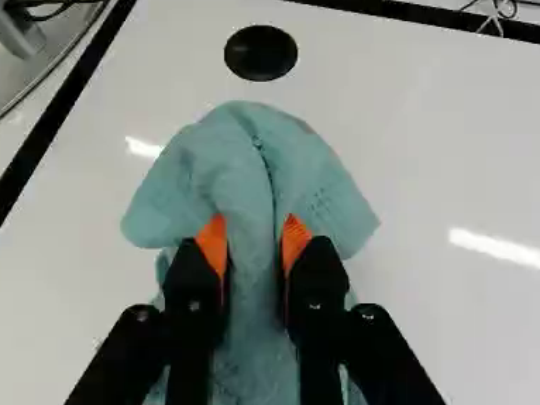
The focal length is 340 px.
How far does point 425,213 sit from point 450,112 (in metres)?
0.12

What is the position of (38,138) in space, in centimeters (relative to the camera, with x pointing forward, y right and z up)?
(38.2, -27.9, 7.6)

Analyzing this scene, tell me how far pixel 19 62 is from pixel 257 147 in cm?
45.5

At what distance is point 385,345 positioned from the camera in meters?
0.12

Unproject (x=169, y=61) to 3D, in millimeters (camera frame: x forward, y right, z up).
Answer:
(377, -118, 167)

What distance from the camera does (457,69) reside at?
385mm

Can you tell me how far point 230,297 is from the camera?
0.407 ft

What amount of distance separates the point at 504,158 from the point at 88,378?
0.39 meters

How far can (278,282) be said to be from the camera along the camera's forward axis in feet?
0.42

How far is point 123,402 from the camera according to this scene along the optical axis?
4.24 inches

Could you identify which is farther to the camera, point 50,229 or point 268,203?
point 50,229

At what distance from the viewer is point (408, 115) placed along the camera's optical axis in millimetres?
362

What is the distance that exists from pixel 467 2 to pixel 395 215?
1.022 feet

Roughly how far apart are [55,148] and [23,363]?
0.643 feet

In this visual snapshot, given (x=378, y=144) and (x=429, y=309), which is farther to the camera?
(x=378, y=144)

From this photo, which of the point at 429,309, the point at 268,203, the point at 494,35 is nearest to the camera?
the point at 268,203

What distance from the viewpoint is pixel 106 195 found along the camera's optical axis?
320 millimetres

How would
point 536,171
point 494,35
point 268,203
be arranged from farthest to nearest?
point 494,35
point 536,171
point 268,203

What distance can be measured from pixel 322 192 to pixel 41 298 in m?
0.27

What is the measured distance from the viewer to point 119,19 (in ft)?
1.48

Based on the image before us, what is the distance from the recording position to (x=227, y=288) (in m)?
0.12

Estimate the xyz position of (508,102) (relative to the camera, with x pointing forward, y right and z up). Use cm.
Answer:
(37.2, 26.0, 11.1)

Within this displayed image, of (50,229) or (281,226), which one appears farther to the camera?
(50,229)
